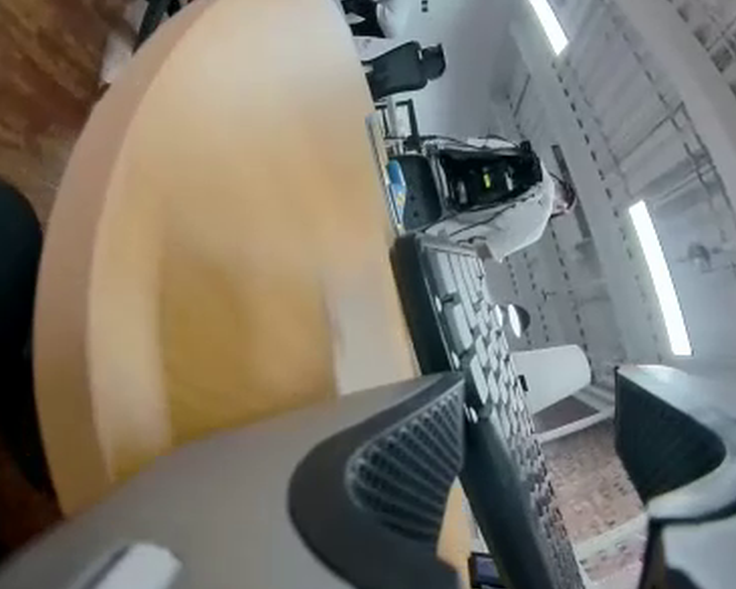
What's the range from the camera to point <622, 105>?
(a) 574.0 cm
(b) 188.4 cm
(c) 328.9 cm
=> b
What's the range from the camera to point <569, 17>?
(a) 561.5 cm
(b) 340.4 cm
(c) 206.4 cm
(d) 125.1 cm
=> c
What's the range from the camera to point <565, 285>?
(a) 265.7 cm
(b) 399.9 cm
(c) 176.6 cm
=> b
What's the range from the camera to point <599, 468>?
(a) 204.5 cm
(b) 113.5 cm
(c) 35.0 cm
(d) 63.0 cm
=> a
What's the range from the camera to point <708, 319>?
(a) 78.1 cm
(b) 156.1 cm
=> b
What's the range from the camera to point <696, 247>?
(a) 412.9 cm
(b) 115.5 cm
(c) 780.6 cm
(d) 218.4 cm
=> b
